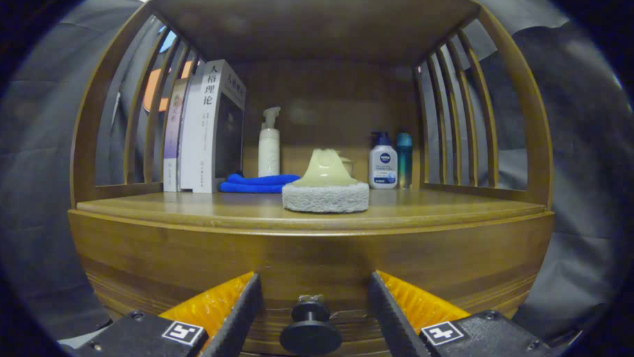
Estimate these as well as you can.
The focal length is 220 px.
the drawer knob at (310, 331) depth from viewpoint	9 centimetres
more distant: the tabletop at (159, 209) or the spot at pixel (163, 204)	the spot at pixel (163, 204)
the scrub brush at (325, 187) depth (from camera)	16 centimetres
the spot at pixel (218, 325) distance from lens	7 centimetres
